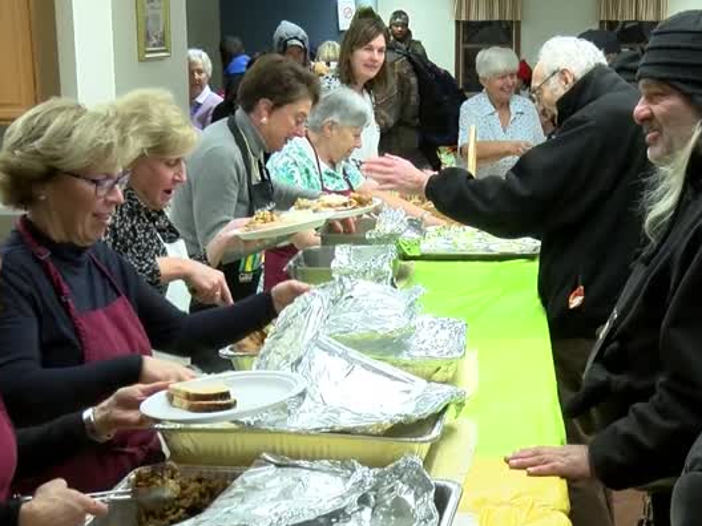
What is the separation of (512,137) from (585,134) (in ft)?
8.15

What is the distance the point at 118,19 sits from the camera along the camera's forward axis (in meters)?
2.40

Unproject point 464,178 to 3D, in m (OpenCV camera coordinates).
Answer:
(0.33, -0.24, 2.68)

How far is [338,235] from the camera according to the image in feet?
9.22

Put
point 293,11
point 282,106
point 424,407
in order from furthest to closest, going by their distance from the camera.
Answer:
point 293,11 > point 282,106 > point 424,407

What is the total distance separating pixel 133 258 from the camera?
6.66 feet

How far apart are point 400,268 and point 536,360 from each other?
2.96 feet

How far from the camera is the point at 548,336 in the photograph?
2282 millimetres

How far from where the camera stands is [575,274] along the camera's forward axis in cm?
240

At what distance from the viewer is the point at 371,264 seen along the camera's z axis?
2435 millimetres

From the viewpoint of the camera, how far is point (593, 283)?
2376 millimetres

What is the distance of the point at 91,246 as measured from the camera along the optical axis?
1539mm

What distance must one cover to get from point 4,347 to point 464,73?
378 inches

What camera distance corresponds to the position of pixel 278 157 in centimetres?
303

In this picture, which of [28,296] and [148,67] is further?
[148,67]

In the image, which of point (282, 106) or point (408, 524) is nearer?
point (408, 524)

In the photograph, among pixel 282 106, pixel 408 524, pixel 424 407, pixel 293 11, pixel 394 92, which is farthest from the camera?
pixel 293 11

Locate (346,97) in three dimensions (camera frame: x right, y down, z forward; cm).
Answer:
(-1, -55, 311)

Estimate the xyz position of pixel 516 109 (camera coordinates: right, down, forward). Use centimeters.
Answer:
(86, -80, 487)

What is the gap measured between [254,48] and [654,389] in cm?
884

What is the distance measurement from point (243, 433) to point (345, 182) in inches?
77.1

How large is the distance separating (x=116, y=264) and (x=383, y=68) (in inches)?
113

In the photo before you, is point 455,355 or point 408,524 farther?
point 455,355
